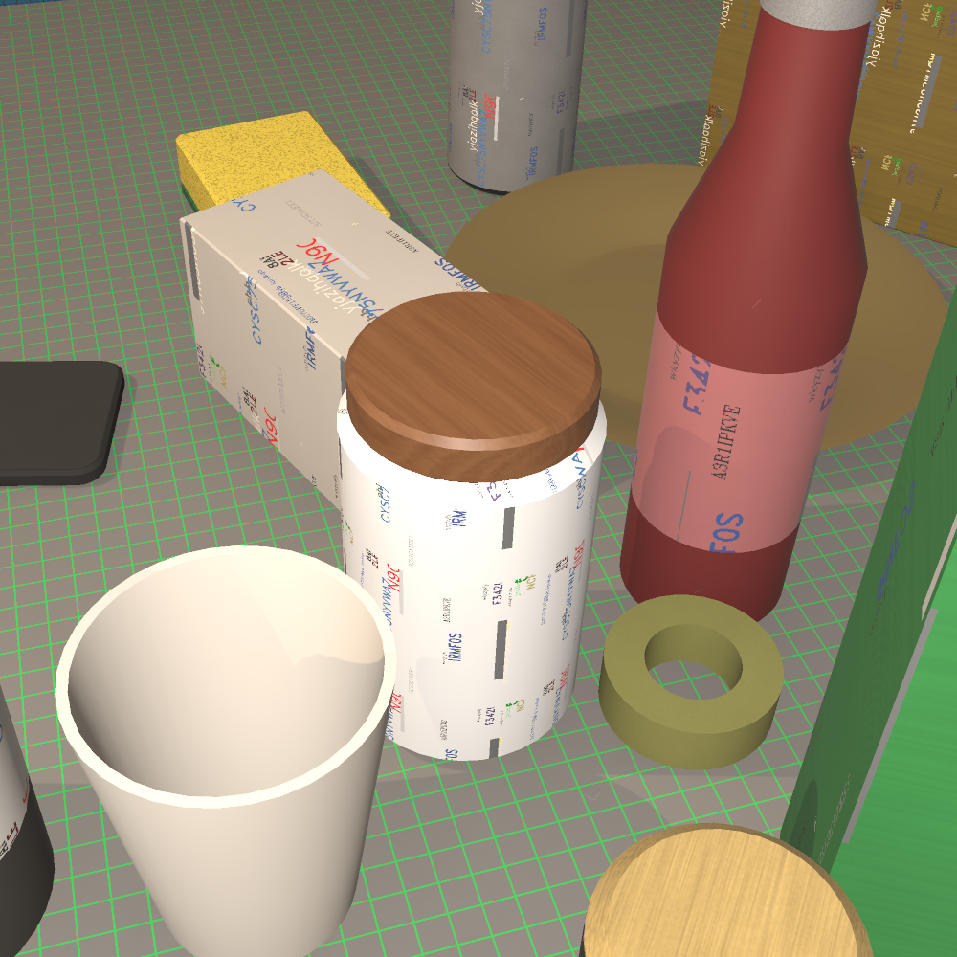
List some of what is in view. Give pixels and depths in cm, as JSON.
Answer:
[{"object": "cup", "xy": [235, 719], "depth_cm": 39.8}]

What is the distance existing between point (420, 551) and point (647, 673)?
0.109m

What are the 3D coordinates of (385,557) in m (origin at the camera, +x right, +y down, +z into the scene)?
(-0.026, 0.022, 0.377)

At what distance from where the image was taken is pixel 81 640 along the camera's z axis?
341mm

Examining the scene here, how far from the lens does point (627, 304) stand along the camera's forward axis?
2.028 feet

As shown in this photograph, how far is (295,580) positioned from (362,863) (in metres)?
0.097

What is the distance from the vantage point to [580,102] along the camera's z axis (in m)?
0.771

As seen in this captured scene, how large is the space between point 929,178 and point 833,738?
1.315ft

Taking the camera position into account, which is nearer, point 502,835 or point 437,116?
point 502,835

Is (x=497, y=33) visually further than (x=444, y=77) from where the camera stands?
No

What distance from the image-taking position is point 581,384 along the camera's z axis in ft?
1.189

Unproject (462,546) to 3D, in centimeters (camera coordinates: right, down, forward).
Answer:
(-0.4, 1.8, 36.3)

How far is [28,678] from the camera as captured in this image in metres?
0.454

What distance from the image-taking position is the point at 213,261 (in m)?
0.515

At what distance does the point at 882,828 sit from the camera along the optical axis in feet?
0.944

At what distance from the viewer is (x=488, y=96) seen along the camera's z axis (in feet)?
2.147

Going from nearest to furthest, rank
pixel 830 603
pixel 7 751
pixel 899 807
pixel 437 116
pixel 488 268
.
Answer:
pixel 899 807
pixel 7 751
pixel 830 603
pixel 488 268
pixel 437 116

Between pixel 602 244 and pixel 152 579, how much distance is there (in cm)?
35.5
